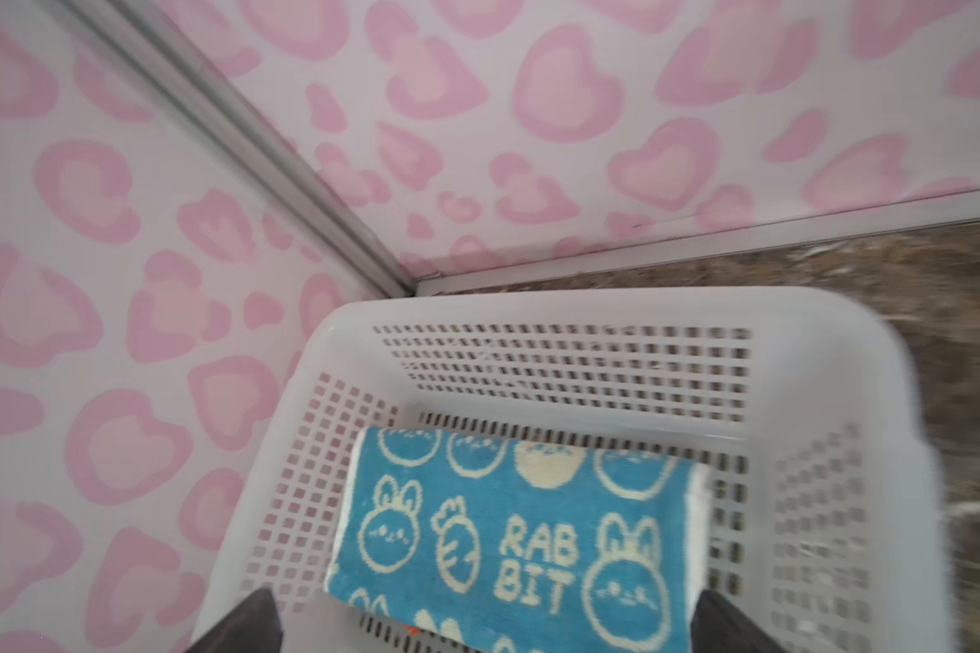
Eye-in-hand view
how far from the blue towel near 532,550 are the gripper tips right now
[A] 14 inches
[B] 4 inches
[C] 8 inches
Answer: C
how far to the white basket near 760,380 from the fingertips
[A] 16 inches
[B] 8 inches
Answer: B
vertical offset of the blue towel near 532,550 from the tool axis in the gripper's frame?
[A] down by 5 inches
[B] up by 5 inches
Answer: A
